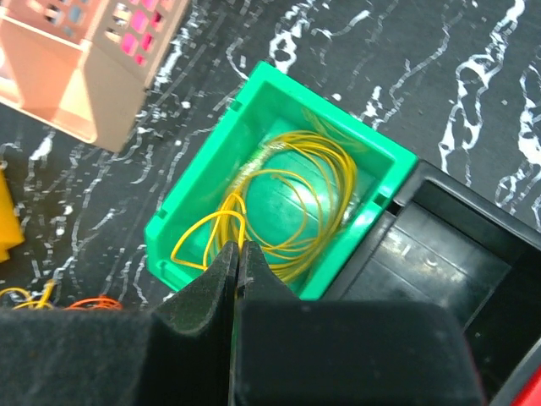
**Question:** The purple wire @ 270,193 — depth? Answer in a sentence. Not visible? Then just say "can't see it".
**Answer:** can't see it

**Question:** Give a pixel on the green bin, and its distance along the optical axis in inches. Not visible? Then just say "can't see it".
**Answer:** 206,150, 9.7 inches

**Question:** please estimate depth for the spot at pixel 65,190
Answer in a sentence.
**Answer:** The depth of the spot at pixel 65,190 is 13.8 inches.

